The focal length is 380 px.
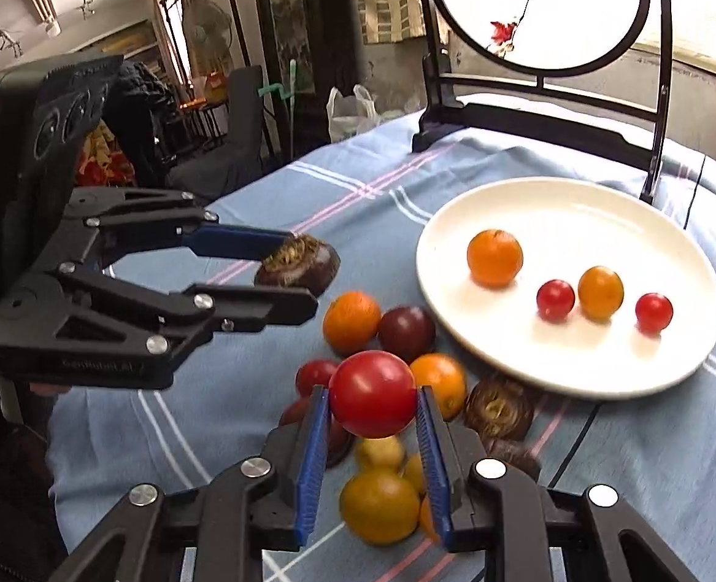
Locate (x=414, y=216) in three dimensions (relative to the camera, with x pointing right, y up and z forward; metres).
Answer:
(0.060, 0.079, 0.394)

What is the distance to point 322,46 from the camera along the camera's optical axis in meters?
1.372

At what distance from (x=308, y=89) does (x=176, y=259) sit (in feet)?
4.829

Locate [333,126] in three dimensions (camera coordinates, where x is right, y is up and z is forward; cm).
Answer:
(-9.5, 61.4, 131.5)

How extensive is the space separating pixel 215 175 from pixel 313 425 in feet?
6.644

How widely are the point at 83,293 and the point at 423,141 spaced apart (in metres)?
0.525

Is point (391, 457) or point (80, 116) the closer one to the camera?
point (80, 116)

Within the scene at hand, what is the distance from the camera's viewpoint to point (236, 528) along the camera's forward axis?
0.057 metres

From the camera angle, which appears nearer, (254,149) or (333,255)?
(333,255)

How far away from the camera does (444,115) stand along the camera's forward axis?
0.547 metres

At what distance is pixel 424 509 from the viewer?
155mm

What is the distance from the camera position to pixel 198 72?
2707 mm

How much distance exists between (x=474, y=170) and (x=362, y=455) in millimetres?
382

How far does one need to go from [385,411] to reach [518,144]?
0.516m

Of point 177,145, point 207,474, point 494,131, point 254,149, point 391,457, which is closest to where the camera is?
point 391,457

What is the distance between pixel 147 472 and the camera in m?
0.209

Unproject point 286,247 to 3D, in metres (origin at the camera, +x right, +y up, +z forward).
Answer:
(-0.034, 0.021, 0.178)

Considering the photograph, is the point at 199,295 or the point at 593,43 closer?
the point at 199,295

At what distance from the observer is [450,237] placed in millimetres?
324

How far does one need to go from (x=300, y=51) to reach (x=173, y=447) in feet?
5.832

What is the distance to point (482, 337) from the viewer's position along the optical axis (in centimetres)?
24.7

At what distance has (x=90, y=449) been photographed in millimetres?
224

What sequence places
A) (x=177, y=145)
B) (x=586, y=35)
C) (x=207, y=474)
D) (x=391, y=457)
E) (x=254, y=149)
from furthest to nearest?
(x=177, y=145)
(x=254, y=149)
(x=586, y=35)
(x=207, y=474)
(x=391, y=457)
